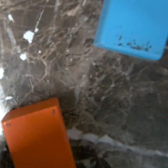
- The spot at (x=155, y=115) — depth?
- Close to 10.7 centimetres.
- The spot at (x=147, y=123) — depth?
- Close to 10.7 centimetres.
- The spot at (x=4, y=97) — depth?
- Close to 9.0 centimetres.
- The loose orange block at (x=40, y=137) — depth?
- Close to 8.2 centimetres.
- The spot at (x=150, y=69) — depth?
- Close to 10.2 centimetres.
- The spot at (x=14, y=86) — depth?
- Close to 8.9 centimetres.
